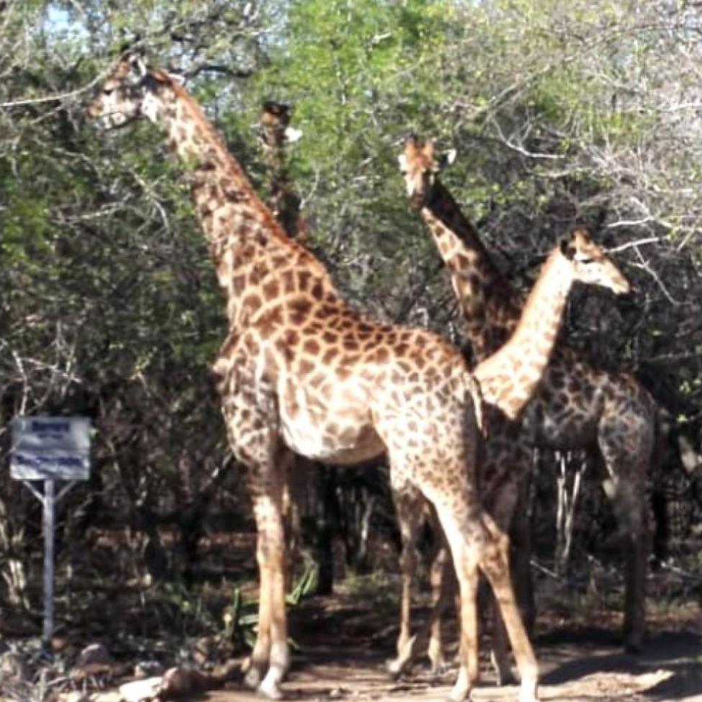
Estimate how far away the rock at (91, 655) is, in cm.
1340.6
